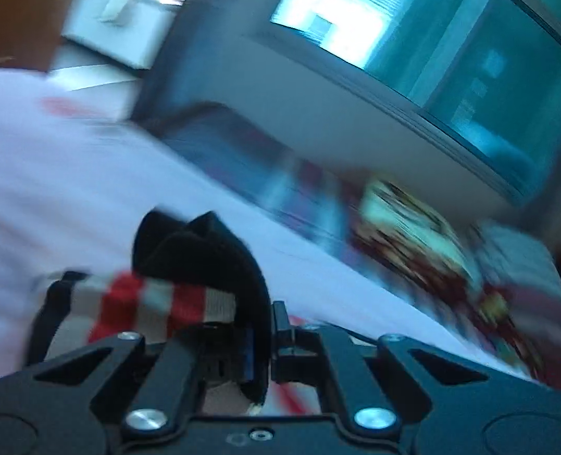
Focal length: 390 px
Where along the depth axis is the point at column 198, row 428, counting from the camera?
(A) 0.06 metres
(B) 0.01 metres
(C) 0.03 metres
A
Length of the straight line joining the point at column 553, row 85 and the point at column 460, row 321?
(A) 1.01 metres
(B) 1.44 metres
B
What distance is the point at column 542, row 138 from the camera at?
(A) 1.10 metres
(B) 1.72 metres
B
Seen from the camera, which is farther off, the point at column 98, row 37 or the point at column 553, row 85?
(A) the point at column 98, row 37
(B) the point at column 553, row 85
A
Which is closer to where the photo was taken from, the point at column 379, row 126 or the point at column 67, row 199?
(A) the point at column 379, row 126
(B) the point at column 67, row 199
B
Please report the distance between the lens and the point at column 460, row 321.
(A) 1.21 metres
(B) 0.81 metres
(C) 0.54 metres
A
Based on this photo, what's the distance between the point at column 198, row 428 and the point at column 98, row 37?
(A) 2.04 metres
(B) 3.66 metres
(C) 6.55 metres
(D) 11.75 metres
B
